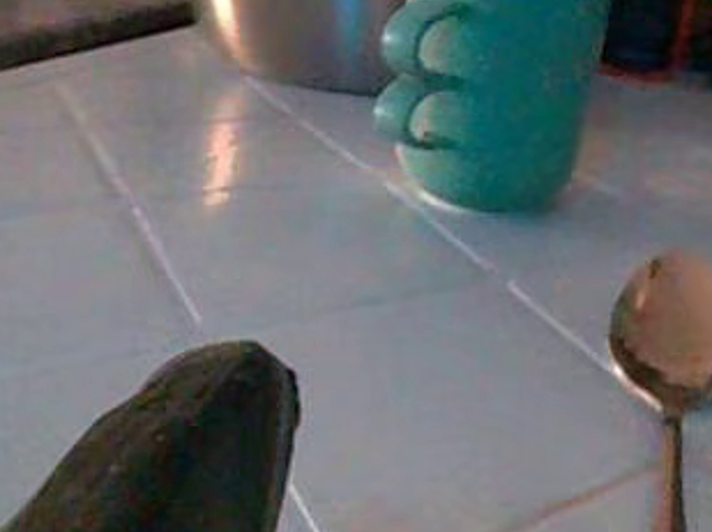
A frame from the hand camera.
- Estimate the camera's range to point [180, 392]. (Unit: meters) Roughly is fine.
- approx. 0.08 meters
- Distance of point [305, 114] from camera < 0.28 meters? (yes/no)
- no
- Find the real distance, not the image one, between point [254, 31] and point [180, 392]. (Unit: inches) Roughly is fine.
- approx. 19 inches
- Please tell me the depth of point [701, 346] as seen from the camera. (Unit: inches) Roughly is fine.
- approx. 10 inches
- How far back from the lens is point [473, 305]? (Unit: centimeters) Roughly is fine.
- approx. 29 centimeters
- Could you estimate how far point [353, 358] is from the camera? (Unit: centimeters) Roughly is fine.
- approx. 25 centimeters
